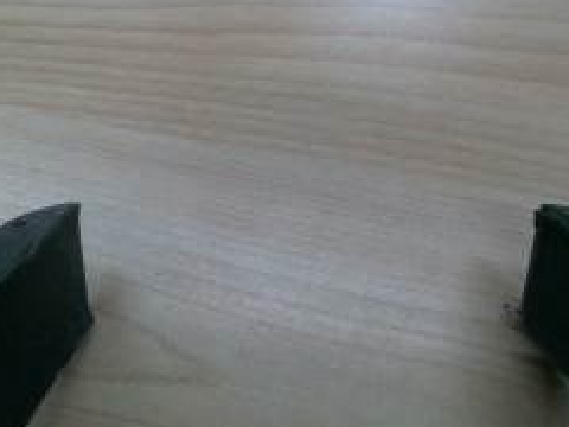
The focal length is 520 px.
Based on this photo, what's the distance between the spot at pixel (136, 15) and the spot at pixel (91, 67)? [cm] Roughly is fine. 2
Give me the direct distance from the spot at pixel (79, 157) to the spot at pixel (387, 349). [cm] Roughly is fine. 8
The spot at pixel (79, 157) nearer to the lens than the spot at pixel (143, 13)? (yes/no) yes
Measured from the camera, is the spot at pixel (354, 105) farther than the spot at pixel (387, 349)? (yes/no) yes
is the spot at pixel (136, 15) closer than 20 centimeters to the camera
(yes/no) yes
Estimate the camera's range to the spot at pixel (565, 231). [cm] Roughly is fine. 8
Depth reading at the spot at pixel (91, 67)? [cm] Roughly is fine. 13
